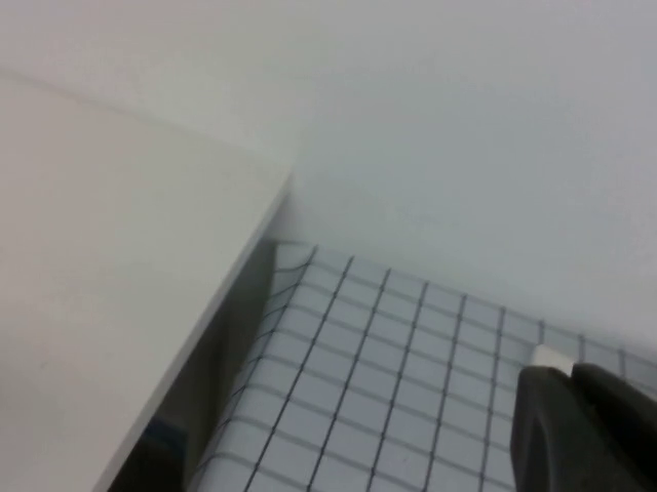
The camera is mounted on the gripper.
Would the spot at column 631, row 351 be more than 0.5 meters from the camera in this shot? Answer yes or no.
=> yes
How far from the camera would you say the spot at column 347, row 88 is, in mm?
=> 655
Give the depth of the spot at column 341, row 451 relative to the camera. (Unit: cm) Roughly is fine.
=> 57
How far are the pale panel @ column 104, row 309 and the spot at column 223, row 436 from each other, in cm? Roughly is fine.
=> 16
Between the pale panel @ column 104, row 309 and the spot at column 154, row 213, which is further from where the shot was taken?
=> spot at column 154, row 213
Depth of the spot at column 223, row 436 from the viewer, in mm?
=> 562
